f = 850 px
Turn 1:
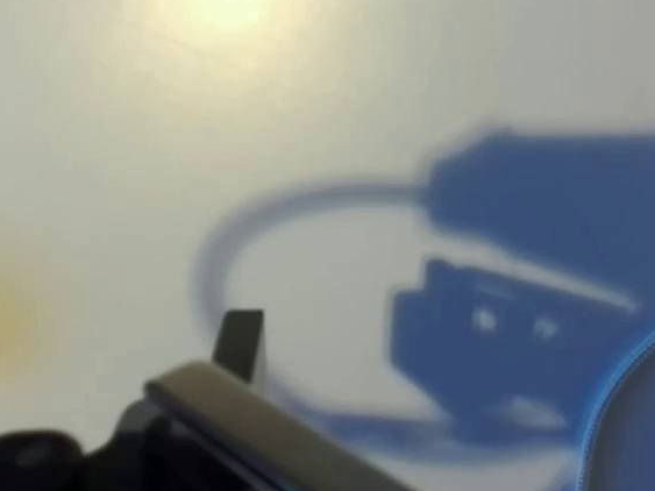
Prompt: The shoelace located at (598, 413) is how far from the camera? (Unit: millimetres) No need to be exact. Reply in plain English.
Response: The depth is 355 millimeters.

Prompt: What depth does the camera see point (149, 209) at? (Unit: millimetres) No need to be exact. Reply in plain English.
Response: It's roughly 362 millimeters from the lens.

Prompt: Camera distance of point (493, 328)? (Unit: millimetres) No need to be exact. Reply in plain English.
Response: Estimated at 355 millimeters.

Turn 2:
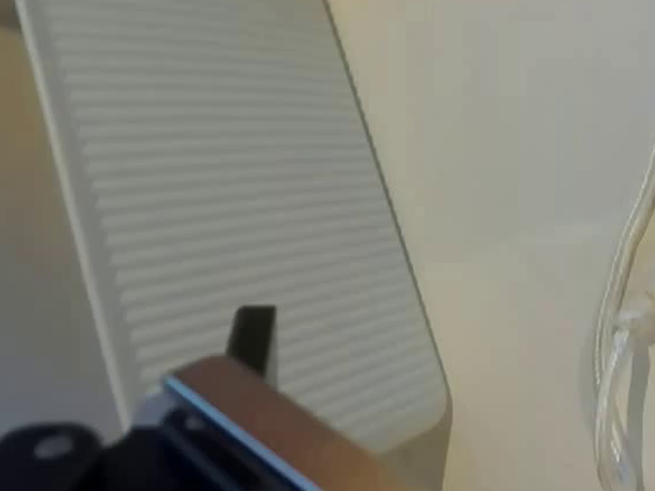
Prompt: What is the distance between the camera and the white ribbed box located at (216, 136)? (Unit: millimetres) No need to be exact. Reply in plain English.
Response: Maybe 337 millimeters.

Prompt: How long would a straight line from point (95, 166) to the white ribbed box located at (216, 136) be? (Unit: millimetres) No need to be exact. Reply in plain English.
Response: I'd say 58 millimeters.

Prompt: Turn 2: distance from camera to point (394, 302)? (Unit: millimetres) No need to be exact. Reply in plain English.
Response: I'd say 380 millimeters.

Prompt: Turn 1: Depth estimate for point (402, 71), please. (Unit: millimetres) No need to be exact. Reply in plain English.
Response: 339 millimeters.

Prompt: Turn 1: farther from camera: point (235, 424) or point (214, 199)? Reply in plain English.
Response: Point (214, 199) is deeper.

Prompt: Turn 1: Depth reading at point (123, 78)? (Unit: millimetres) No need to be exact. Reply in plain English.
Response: The camera is 352 millimeters from point (123, 78).

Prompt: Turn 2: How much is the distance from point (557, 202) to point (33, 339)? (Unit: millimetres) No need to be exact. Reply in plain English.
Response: The distance is about 397 millimeters.

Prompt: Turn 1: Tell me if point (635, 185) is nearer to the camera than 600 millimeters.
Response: Yep.

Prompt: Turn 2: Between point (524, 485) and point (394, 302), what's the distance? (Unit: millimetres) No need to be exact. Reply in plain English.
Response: Roughly 95 millimeters in a straight line.

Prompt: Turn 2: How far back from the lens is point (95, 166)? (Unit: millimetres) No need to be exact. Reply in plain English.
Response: The camera is 294 millimeters from point (95, 166).

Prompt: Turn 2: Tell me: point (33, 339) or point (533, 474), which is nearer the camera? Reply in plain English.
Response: That would be point (533, 474).

